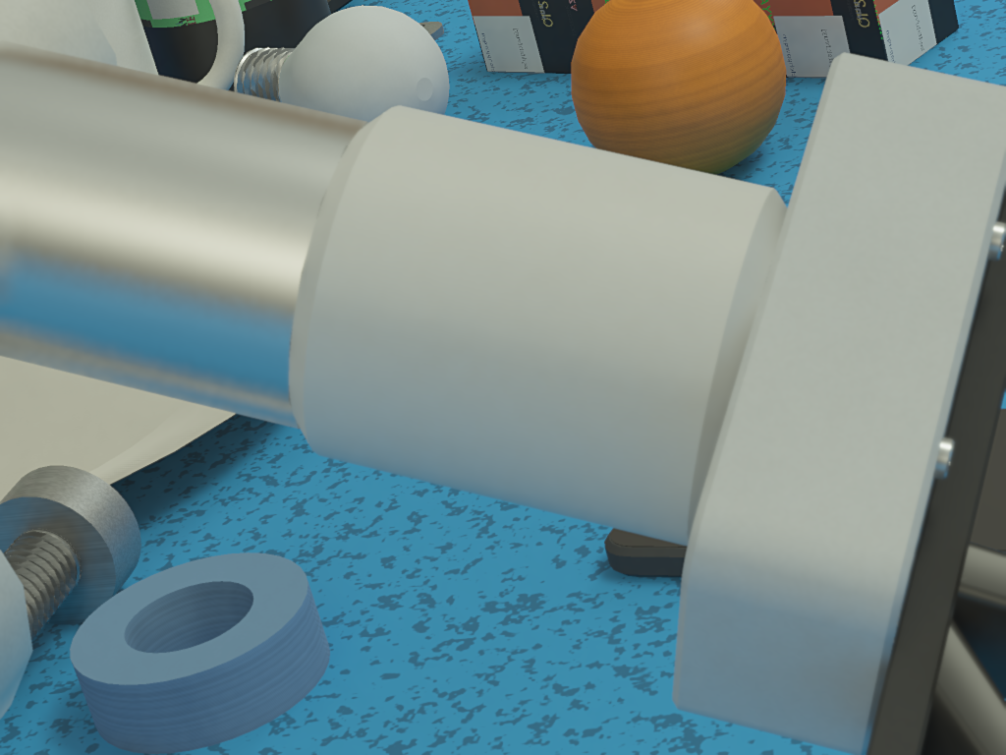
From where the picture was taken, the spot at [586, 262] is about thirteen inches away.
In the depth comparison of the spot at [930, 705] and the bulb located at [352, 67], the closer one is the spot at [930, 705].
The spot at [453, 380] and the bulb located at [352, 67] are twenty-four inches apart.
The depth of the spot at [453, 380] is thirteen inches.
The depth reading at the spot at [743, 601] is thirteen inches.
